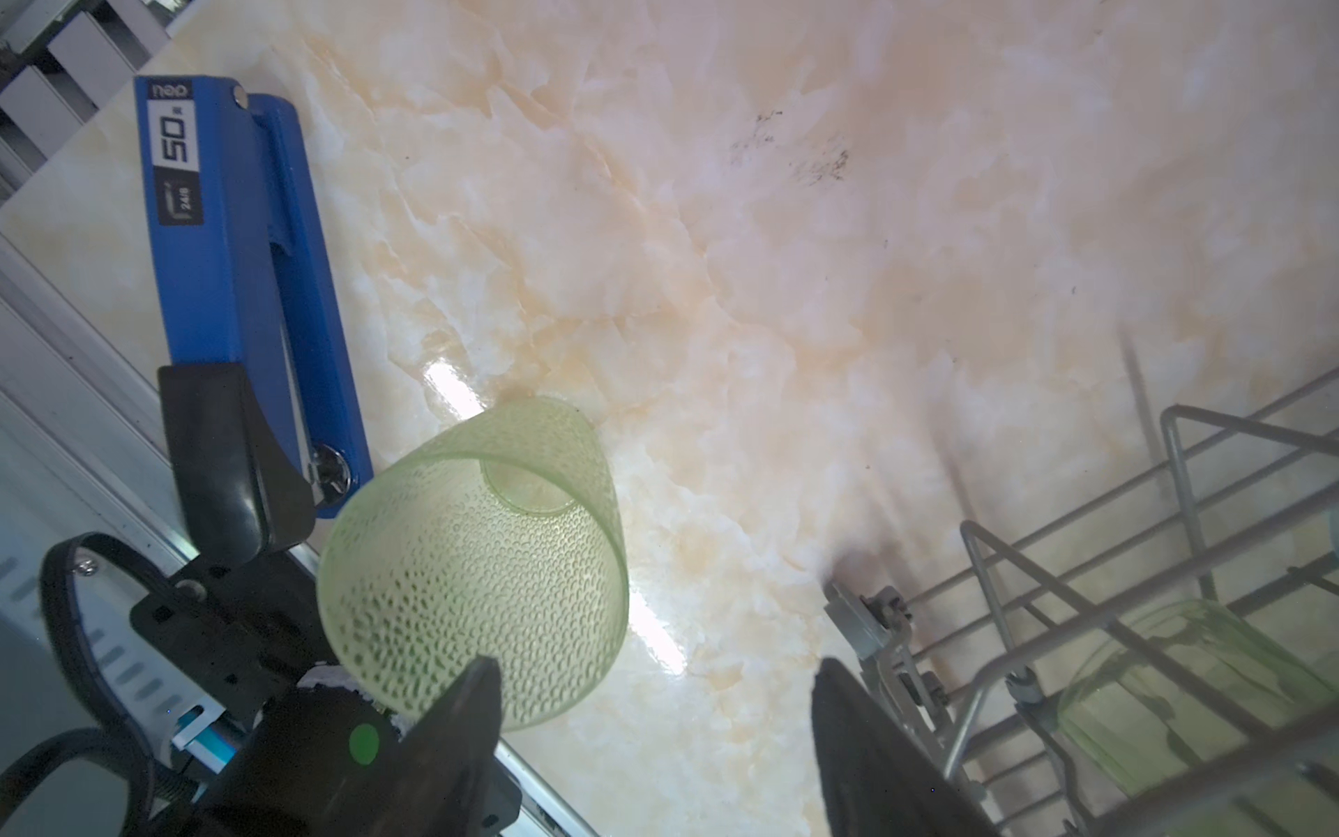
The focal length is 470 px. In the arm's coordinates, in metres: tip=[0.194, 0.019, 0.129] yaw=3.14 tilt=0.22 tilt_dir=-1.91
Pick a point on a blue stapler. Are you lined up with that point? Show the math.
Blue stapler: pixel (232, 239)
Spot straight below the gripper: (638, 593)
Error right in the picture ≈ -0.122 m
Error up in the picture ≈ 0.087 m
Picture right, in the arm's axes = (cos(yaw), sin(yaw)) = (cos(3.14), sin(3.14)) = (-1.000, 0.002)
Picture up, in the arm's axes = (-sin(yaw), cos(yaw)) = (-0.002, -1.000)
Move = error right × picture right + error up × picture up = -0.122 × (-1.000, 0.002) + 0.087 × (-0.002, -1.000) = (0.122, -0.087) m
Goal = tip + move = (0.194, 0.019) + (0.122, -0.087) = (0.316, -0.068) m
Distance to move = √(0.122² + (-0.087)²) = 0.150 m
Lined up (within 0.02 m)? 0.150 ≥ 0.02, so no
